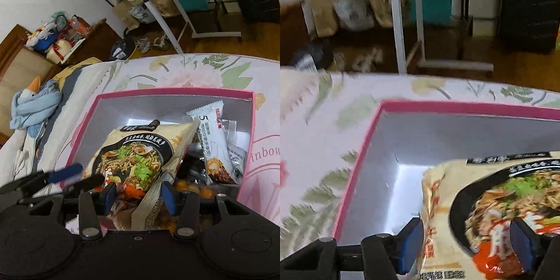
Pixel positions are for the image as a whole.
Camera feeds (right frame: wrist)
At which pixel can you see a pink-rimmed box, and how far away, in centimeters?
(495, 109), 26.4 centimeters

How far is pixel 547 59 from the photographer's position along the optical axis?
137.4cm

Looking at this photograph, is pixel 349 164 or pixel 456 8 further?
pixel 456 8

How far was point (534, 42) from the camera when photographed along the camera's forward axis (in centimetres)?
137.6

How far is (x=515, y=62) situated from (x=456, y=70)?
1.157ft

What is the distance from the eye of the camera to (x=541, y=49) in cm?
139.9

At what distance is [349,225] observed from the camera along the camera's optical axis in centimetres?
20.2

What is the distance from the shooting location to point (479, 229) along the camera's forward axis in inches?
6.09

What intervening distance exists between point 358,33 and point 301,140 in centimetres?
128.3

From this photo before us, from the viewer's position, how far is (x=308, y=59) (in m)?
0.94

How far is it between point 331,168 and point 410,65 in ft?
3.11

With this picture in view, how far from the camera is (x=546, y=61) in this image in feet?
4.46

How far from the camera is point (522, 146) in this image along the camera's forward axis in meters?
0.29

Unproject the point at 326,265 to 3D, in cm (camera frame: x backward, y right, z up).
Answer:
(-7.7, -3.3, -4.1)

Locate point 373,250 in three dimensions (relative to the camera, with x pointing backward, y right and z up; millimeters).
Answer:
(-89, -18, -40)

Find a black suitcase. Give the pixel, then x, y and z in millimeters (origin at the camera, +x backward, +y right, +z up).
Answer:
(530, 6), at (-1212, 573, 755)

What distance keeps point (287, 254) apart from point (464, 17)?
147.2 centimetres

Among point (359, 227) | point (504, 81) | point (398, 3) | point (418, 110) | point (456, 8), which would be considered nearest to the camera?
point (359, 227)

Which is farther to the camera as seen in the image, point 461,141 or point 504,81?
point 504,81

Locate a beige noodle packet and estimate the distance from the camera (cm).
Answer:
(527, 205), 15.9 cm
